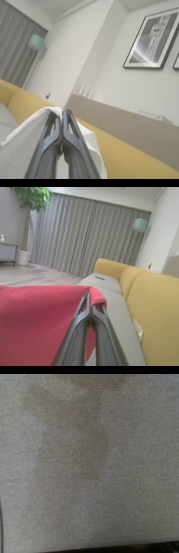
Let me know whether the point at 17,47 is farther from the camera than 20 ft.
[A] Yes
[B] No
[B]

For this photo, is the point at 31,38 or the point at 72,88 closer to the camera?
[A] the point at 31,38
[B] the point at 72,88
[B]

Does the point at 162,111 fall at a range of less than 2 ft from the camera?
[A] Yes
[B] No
[B]

